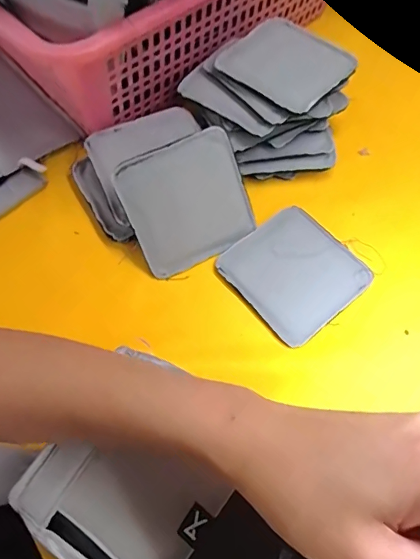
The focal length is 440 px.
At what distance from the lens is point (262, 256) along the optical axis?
481 millimetres

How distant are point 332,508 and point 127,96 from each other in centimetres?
46.1

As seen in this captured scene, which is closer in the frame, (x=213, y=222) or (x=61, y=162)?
(x=213, y=222)

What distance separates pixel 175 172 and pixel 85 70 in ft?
0.405

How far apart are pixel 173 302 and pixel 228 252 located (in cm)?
8.1

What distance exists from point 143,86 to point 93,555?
0.450 meters

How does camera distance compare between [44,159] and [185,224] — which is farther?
[44,159]

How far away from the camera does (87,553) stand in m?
0.276

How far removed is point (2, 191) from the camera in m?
0.508

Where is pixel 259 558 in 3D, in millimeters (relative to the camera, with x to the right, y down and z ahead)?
(28, 159, 253)

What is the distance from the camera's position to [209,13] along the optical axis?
48.1 cm

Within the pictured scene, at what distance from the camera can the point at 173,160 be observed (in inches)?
17.58

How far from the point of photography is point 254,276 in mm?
469

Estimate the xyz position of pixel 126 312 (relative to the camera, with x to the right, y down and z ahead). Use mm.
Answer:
(-93, 36, 488)

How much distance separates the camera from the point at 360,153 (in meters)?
0.553

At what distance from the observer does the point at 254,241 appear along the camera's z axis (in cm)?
48.9

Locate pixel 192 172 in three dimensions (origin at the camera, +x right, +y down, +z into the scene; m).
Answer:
(-0.018, -0.111, 0.456)

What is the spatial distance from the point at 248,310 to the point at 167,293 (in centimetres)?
9.1

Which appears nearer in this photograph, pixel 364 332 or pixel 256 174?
pixel 364 332

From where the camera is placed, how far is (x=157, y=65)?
490mm

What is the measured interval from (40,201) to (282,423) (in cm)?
42.4
